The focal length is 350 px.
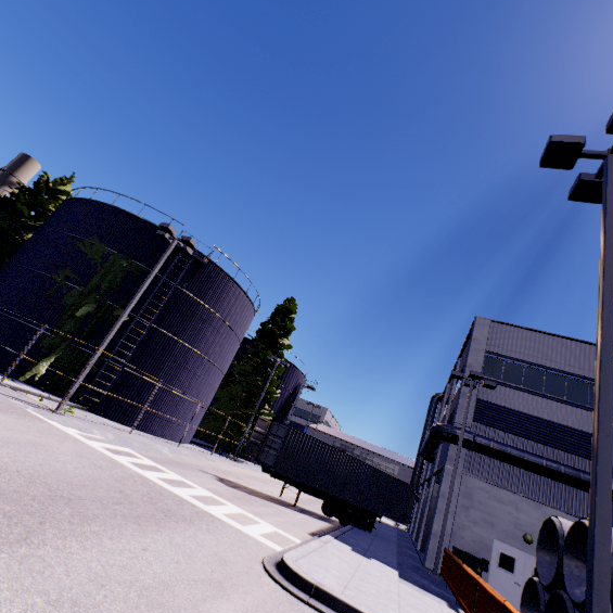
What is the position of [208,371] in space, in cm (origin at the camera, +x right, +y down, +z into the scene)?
(-754, 501, 2713)

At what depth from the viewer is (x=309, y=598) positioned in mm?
7273

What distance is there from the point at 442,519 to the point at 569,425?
9.05 metres

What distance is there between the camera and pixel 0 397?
13822 millimetres

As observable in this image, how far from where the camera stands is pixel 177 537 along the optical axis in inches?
297

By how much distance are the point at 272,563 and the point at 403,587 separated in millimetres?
5157

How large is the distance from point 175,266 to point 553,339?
25.7 metres

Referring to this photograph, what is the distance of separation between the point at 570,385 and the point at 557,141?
19301mm

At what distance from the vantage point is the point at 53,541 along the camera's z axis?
5221mm

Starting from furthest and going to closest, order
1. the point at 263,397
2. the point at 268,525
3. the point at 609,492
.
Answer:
the point at 263,397 → the point at 268,525 → the point at 609,492

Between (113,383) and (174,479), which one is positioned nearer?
(174,479)

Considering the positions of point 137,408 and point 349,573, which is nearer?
point 349,573

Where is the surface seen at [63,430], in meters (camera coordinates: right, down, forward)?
(-9.06, 4.60, 13.26)

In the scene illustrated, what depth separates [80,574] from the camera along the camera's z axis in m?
4.72

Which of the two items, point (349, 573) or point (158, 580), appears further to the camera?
point (349, 573)

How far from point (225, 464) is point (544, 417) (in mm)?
21660

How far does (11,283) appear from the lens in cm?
2223

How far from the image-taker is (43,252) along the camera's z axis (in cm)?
2310

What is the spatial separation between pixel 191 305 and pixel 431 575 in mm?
20632

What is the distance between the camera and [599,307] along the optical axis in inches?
223

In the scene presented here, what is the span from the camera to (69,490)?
7484 mm

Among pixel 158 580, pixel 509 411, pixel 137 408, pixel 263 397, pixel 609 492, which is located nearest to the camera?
pixel 609 492

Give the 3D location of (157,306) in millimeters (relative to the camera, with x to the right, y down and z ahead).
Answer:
(-9934, -14, 23405)
